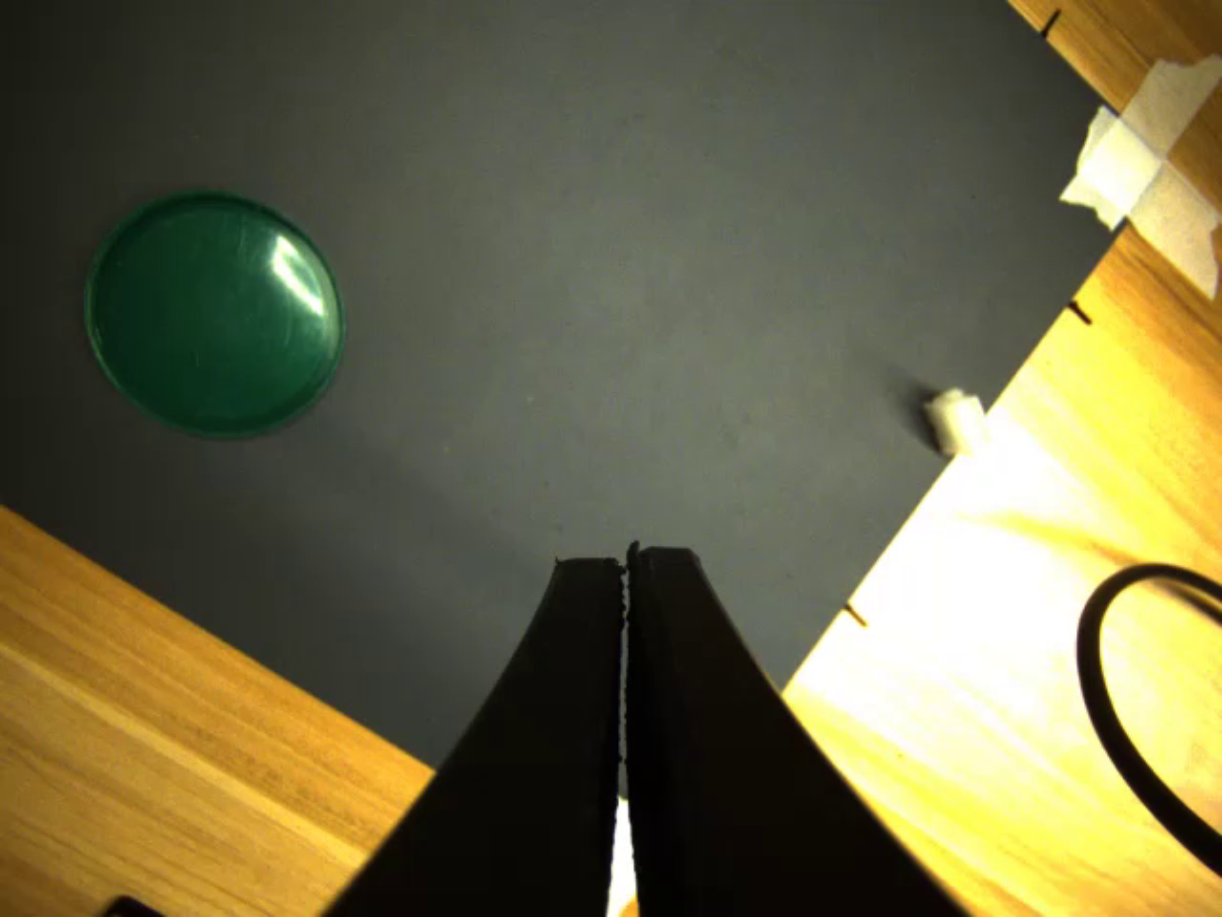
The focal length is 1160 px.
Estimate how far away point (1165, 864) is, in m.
0.438
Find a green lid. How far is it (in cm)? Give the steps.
Location: (214, 314)
Endpoints: (214, 193), (214, 434)
Span in pixels = 434 − 193 = 241 px
True span ≈ 7.2 cm
Distance from the camera = focal length × true span / span in pixels = 1160 × 7.2 / 241 = 34.7 cm
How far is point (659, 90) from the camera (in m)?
0.365
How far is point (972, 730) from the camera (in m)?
0.414
